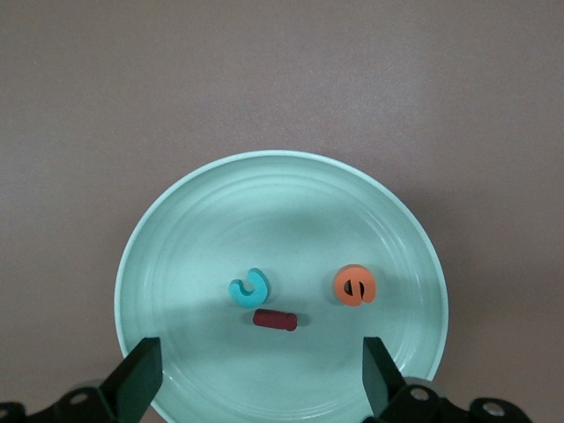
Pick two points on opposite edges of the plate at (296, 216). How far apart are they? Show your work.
Physical size ≈ 19.2 cm
Opposite edges: (116, 286), (445, 286)
Size in pixels = 445 - 116 = 329 px
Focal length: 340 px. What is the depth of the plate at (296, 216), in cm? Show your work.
Depth = focal length × physical size / size in pixels = 340 × 19.2 / 329 = 19.8 cm
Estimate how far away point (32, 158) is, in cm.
22.4
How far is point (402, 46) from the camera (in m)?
0.202
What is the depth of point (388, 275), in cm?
21.3
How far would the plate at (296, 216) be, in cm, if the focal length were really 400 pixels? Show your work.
Depth = focal length × physical size / size in pixels = 400 × 19.2 / 329 = 23.3 cm
